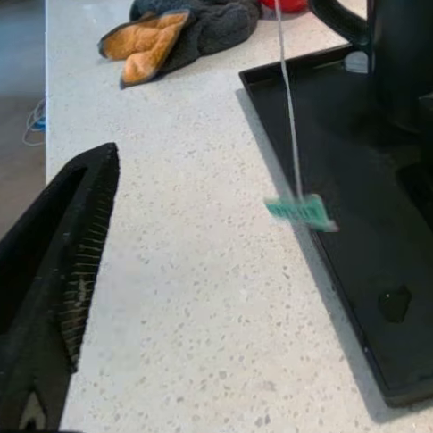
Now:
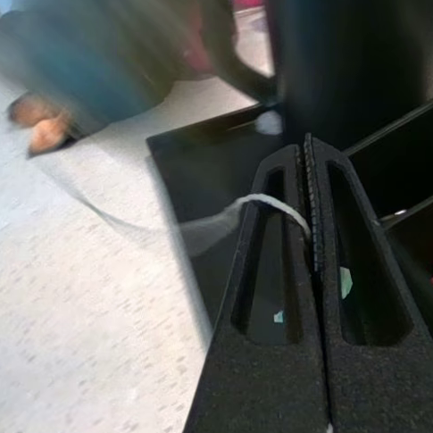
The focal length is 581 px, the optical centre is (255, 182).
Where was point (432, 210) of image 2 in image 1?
out of view
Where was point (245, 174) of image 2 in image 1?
[332, 108]
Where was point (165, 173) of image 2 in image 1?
[257, 105]
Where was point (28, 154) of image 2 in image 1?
[120, 85]
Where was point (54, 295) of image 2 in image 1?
[161, 210]
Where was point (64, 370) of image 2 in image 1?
[178, 273]
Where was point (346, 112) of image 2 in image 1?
out of view
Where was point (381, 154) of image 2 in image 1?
out of view
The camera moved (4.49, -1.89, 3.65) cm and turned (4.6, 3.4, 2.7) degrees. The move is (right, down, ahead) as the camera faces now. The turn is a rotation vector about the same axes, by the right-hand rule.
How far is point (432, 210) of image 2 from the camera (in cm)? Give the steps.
In image 1: out of view, so can't triangulate
Estimated depth ≈ 29.5 cm
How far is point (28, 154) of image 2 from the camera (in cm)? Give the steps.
In image 1: (120, 85)
Lens distortion: small
Corrected for the turn = (120, 85) rotated by (-4.6, -3.4, -2.7) degrees = (81, 139)
Disparity in x = 81 − 28 = 53 px
Pixels from centre = 81 − 255 = -174 px
Depth = (focal length × move right − pixels from centre × move ahead) ÷ disparity = (581 × 4.49 − (-174) × 3.65) ÷ 53 = (2608.69 − (-635.1)) ÷ 53 = 3243.79 ÷ 53 = 61.2 cm
